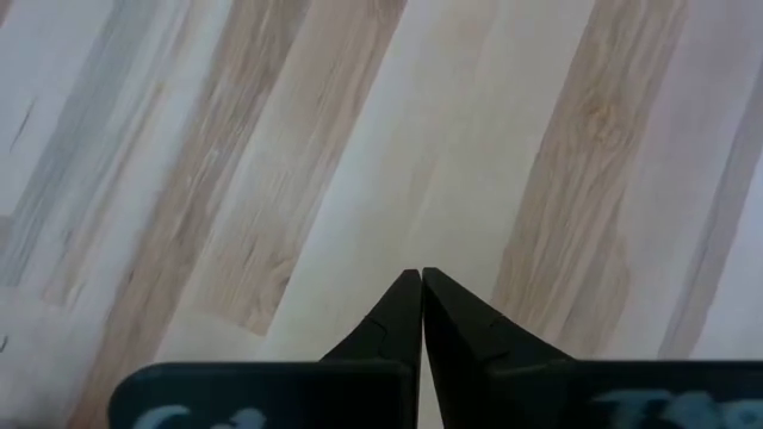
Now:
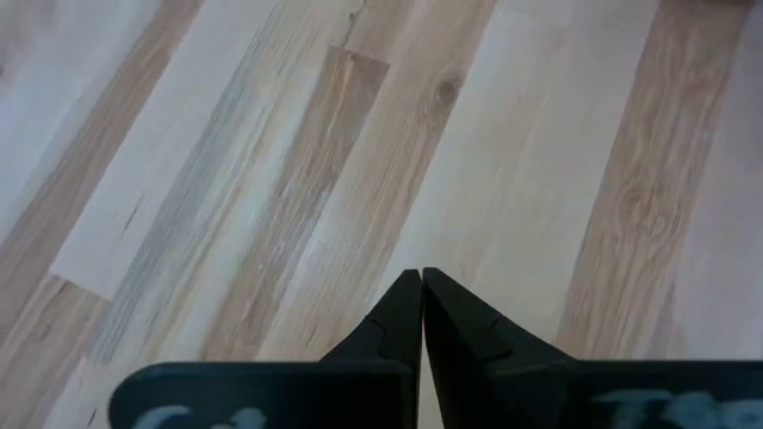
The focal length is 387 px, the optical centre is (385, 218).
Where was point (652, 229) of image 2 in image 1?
[607, 142]
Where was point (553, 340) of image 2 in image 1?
[501, 253]
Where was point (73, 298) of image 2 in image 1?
out of view
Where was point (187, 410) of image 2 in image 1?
on the gripper
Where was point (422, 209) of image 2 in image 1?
[371, 115]
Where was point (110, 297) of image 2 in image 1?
[9, 212]
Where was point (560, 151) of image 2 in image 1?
[522, 56]
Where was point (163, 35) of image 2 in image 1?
out of view
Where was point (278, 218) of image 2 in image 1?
[208, 124]
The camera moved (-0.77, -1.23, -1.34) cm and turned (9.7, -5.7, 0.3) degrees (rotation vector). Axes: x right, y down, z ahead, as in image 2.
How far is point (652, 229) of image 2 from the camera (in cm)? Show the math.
In image 1: (607, 142)
Lens distortion: small
Corrected for the turn = (607, 142) rotated by (-9.7, 5.7, -0.3) degrees = (656, 204)
Parallax in y = 204 - 229 = -25 px
Pixels from centre = 204 - 218 = -14 px
Depth = (focal length * move down - pixels from centre * move ahead) / parallax = (387 * (-1.23) - (-14) * (-1.34)) / (-25) = (-476.01 - 18.76) / (-25) = -494.77 / (-25) = 19.8 cm
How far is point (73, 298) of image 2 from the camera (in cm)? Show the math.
In image 1: out of view, so can't triangulate
Estimated depth ≈ 20.9 cm
